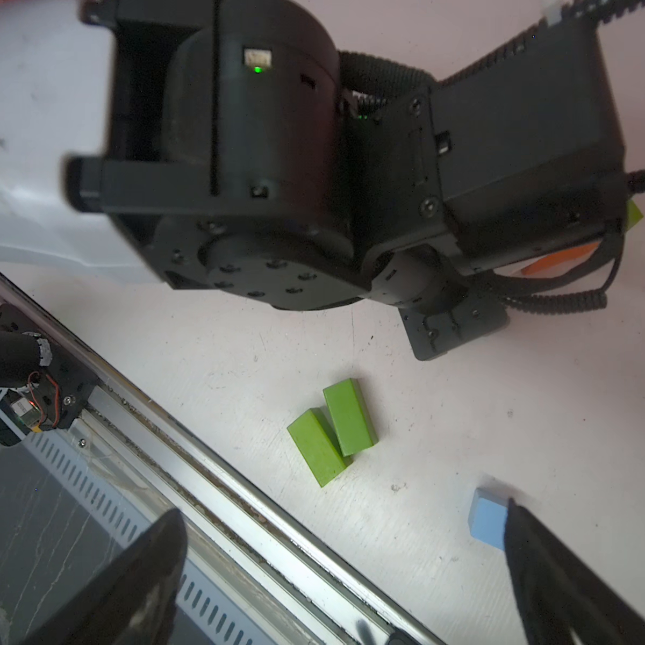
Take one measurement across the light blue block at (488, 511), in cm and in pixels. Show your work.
Actual size ≈ 3.9 cm
Endpoints: (485, 542), (490, 493)
Size in pixels = √((490 - 485)² + (542 - 493)²) = 49 px
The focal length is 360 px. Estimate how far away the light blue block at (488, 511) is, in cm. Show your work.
Depth = focal length × actual size / size in pixels = 360 × 3.9 / 49 = 28.7 cm
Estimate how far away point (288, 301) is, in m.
0.15
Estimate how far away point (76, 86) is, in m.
0.10
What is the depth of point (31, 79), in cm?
9.3
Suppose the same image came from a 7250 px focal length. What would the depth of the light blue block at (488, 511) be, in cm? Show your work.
Depth = focal length × actual size / size in pixels = 7250 × 3.9 / 49 = 577.0 cm
